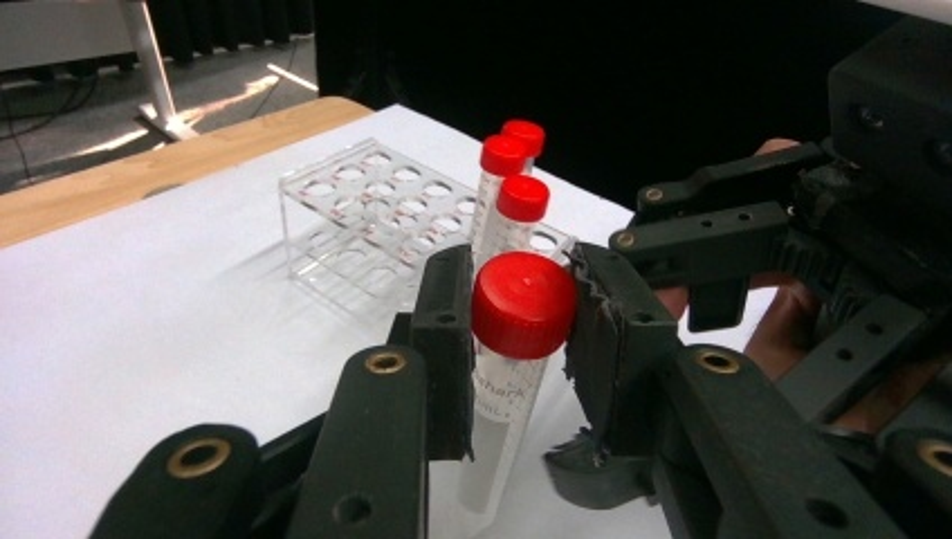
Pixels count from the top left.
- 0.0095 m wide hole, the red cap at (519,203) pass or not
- no
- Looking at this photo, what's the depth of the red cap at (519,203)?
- Looks like 19.3 cm.
